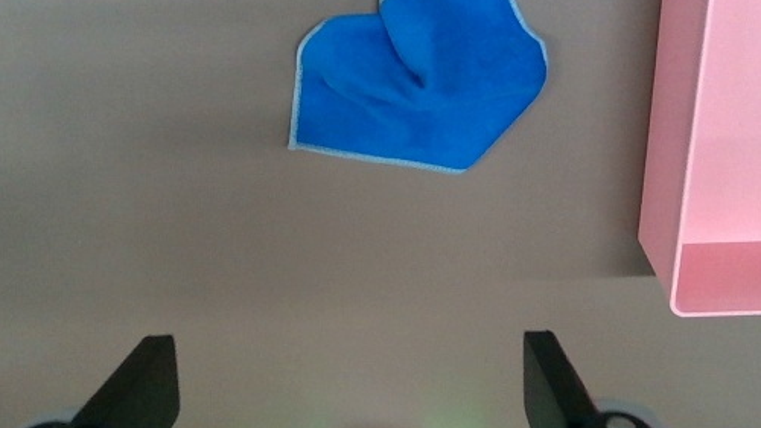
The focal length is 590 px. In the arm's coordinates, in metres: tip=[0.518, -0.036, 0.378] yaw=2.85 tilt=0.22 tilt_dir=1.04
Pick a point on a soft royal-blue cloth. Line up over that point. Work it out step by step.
Soft royal-blue cloth: at (416, 83)
Going straight down, the gripper lands at: (396, 60)
Offset right in the image: about 0.017 m
Offset up in the image: about -0.018 m
Image right, in the arm's axes = (cos(yaw), sin(yaw)) = (cos(2.85), sin(2.85)) = (-0.958, 0.287)
Image up, in the arm's axes = (-sin(yaw), cos(yaw)) = (-0.287, -0.958)
Move = offset right * image right + offset up * image up = 0.017 * (-0.958, 0.287) + (-0.018) * (-0.287, -0.958) = (-0.011, 0.022) m
Goal = tip + move = (0.518, -0.036) + (-0.011, 0.022) = (0.507, -0.014) m
Distance to move = sqrt((-0.011)^2 + 0.022^2) = 0.025 m
Lined up to begin with (within 0.02 m)? 0.025 >= 0.02, so no
